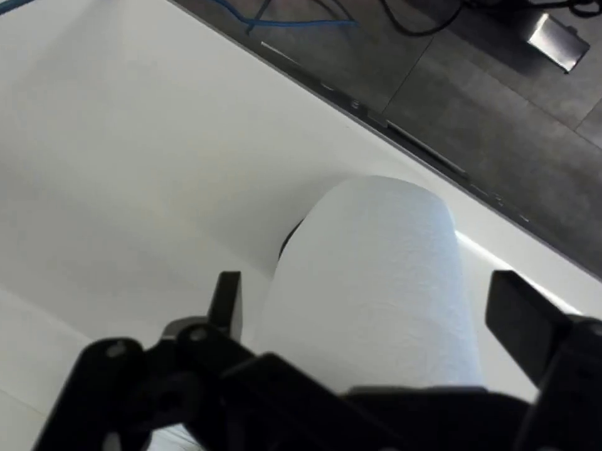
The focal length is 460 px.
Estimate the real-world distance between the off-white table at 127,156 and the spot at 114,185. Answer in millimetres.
41 mm

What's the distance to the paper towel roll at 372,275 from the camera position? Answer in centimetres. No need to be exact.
32 cm

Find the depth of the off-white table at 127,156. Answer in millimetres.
520 mm

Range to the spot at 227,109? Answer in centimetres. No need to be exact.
49 cm

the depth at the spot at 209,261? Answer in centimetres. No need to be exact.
55 cm

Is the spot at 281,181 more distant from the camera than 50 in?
nope

